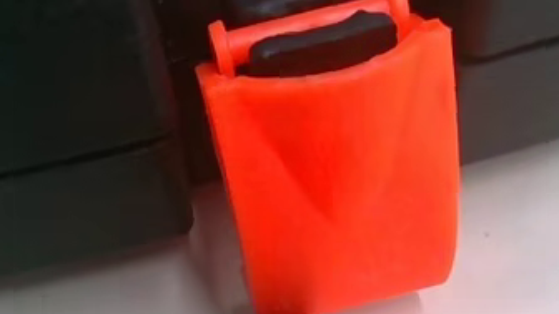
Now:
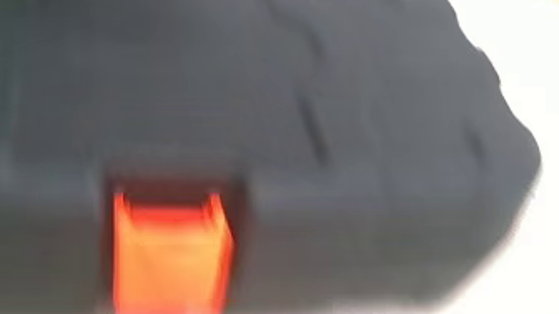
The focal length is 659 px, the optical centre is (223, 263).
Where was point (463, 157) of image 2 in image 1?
out of view
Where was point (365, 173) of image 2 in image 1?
out of view
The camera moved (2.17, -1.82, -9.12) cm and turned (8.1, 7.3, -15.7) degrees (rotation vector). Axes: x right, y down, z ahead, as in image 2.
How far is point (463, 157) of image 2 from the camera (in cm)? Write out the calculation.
Same point in image 1: out of view, so can't triangulate
Estimated depth: about 19.7 cm
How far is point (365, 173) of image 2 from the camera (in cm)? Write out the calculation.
Same point in image 1: out of view, so can't triangulate
Estimated depth: about 18.6 cm
